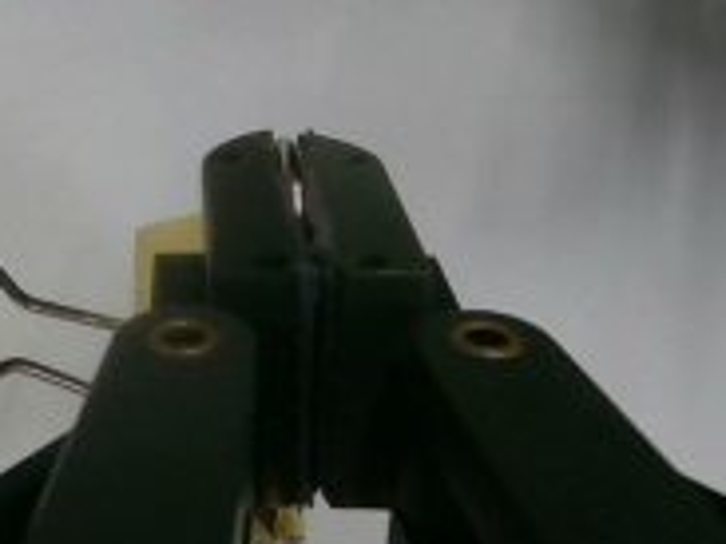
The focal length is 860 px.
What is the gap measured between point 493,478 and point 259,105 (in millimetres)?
142

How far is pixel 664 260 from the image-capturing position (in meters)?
0.235

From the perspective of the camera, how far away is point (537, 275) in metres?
0.212

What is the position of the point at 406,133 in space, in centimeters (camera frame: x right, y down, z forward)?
(1.0, -3.3, 21.2)

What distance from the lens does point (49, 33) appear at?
0.175 meters

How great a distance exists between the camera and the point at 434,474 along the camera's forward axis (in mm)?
82

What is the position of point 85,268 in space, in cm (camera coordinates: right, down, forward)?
(-5.2, -0.1, 15.7)

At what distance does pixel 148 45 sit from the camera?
0.611 feet

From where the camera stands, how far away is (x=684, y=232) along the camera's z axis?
9.61 inches

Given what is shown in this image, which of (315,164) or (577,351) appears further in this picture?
(577,351)

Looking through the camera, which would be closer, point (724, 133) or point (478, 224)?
point (478, 224)

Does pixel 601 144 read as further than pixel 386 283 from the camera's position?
Yes

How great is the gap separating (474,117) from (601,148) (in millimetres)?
40

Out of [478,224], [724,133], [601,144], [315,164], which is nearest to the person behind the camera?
[315,164]

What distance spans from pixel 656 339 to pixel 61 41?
156 mm

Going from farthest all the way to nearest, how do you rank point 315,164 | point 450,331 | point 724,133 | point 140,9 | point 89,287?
point 724,133, point 140,9, point 89,287, point 315,164, point 450,331

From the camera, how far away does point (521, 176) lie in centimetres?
22.4

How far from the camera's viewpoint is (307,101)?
201 mm

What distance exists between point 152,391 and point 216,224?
3.0cm

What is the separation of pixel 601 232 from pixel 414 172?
0.054 meters

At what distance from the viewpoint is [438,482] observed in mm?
81

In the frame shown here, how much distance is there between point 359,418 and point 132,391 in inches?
1.17

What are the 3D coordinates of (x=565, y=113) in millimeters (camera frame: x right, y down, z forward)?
(53, -43, 243)
